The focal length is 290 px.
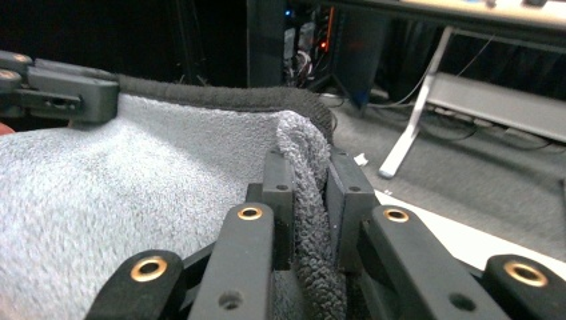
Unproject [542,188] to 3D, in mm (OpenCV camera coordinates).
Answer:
(1169, 125, 1288)

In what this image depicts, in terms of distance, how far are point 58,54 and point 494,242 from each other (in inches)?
53.06

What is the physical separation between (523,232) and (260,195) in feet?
4.611

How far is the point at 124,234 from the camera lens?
9.8cm

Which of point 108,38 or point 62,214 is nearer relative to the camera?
point 62,214

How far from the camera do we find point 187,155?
0.520ft

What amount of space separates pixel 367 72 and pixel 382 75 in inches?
20.20

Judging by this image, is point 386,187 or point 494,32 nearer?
point 494,32

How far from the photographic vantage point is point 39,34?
3.162 feet

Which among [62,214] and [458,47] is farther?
[458,47]

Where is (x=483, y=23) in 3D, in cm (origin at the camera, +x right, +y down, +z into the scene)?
(50.4, -34.3, 71.6)

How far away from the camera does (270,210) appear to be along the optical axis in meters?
0.072

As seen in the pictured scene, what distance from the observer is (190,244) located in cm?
10.9

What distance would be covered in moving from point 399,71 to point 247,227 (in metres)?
1.925

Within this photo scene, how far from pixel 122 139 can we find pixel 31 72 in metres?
0.054

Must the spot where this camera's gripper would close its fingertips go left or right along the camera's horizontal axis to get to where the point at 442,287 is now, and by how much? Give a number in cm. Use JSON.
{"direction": "right", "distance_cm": 1.9}

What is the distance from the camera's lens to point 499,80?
1.503 metres

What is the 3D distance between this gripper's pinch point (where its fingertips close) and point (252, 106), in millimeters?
45

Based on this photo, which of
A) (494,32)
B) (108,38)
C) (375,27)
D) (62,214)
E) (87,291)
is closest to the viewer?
(87,291)

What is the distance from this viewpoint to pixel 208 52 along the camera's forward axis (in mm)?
1454

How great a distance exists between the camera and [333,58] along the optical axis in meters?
1.868

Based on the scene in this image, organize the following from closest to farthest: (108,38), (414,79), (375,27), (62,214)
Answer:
1. (62,214)
2. (108,38)
3. (375,27)
4. (414,79)

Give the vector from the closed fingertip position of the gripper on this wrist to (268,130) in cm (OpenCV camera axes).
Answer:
(-1.5, -2.2, 1.4)

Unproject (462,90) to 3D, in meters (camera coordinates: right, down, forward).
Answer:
(0.824, -0.324, 1.312)

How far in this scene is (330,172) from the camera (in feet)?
0.312

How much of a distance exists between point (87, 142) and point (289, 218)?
5.09 inches

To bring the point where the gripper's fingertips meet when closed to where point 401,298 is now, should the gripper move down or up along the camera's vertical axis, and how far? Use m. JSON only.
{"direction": "down", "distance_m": 0.019}
